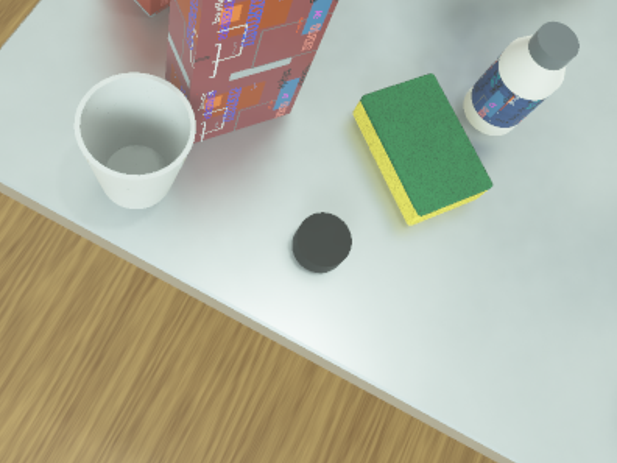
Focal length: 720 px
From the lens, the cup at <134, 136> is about 18.9 inches away.
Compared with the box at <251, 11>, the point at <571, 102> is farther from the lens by 8.6 inches.
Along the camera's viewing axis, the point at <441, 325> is 19.8 inches out.
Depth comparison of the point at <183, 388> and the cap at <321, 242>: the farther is the point at <183, 388>.
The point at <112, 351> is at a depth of 45.7 inches.
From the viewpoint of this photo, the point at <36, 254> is 46.4 inches away.
